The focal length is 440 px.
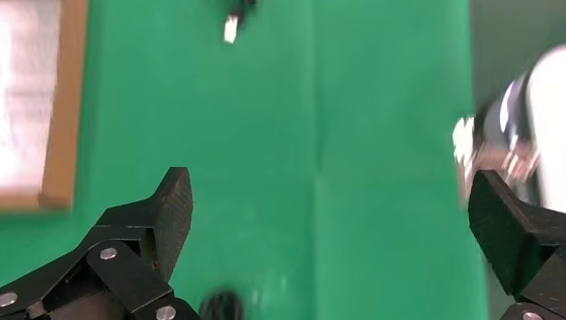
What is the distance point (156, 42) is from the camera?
0.44 metres

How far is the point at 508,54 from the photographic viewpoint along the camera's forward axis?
1.343 feet

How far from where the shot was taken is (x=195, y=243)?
15.84 inches

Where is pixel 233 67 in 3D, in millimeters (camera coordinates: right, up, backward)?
(-47, 90, -429)

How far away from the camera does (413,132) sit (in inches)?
15.82

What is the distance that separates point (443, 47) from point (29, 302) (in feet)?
1.33

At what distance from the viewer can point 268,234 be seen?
1.306 ft

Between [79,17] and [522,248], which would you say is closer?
[522,248]

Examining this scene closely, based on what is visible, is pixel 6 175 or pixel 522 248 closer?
pixel 522 248

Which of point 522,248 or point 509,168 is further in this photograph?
point 509,168

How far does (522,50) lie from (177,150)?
343mm

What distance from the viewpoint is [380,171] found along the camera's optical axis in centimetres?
39.9

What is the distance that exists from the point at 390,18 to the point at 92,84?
0.974ft

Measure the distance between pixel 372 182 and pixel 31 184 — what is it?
1.026 feet

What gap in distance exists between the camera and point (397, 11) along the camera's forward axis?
424 millimetres

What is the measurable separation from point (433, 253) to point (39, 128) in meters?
0.38

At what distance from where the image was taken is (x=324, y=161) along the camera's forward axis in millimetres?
405

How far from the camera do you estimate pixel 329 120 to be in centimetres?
41.1

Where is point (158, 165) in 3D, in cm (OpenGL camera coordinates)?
(-11.5, -0.5, -41.7)

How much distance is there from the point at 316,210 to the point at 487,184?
0.26 m

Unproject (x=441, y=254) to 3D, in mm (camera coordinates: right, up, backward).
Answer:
(140, -83, -381)
